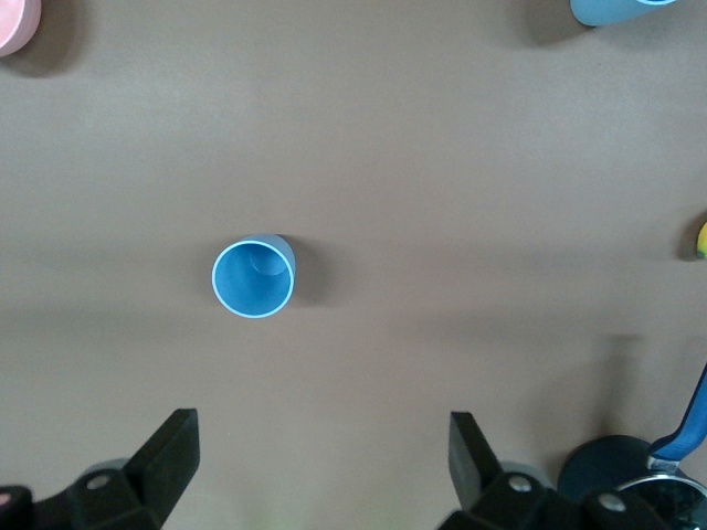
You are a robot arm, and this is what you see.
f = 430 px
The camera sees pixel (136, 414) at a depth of 57.4 cm.
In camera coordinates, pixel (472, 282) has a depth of 52.8 cm.
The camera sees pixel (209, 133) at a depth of 48.4 cm.
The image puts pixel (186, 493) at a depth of 60.7 cm.
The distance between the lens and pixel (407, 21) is 45.6 cm.
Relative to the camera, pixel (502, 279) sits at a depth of 52.8 cm.
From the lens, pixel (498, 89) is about 47.3 cm away.
